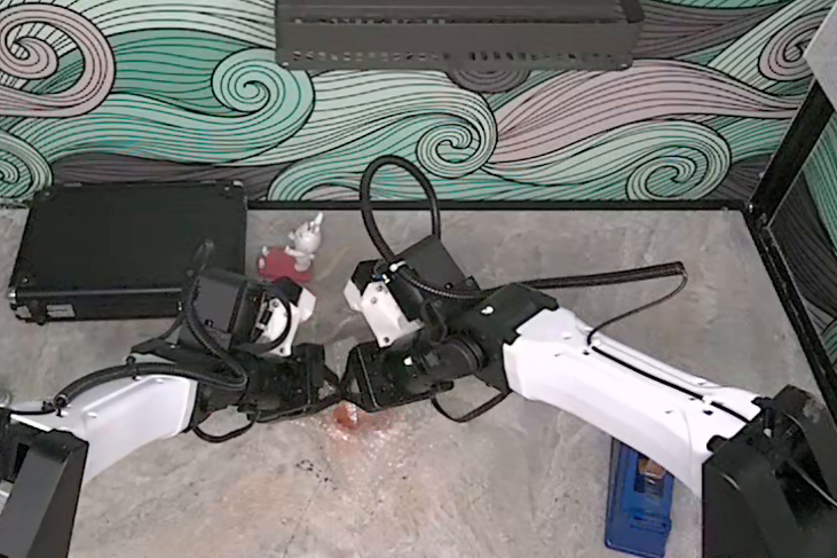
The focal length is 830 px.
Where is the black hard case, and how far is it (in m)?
(79, 256), 1.163 m
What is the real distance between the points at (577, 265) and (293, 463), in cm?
49.3
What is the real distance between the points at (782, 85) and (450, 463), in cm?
68.5
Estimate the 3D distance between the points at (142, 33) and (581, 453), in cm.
74.4
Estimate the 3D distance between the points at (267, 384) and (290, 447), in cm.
19.4
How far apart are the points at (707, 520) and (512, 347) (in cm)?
17.8
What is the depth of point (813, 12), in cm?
103.5
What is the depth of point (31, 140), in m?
1.195
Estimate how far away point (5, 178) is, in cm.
124.3
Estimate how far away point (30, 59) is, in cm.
109.2
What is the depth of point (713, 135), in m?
1.196
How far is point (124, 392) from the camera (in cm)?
61.2
